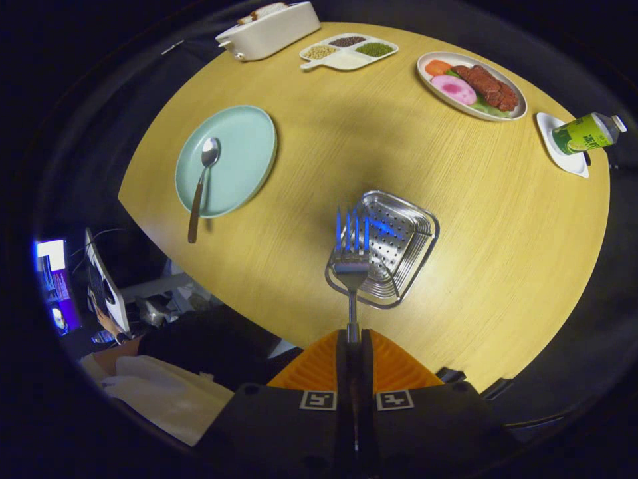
**Give the 3D distance separating the surface at [248, 146] and the surface at [185, 291]. Answer in inches. Just the number.**
62.8

**What's the distance from my viewpoint to the spoon at [201, 183], in inches? Just the number.**
12.1

**Quick one: the table at [512, 266] nearer the lens than the surface at [185, 291]?**
yep

**The pale green plate at [245, 143]: less than 27in from camera?**
yep

**Please tell me whether the surface at [282, 289] or the surface at [290, 376] is farther from the camera.**
surface at [282, 289]

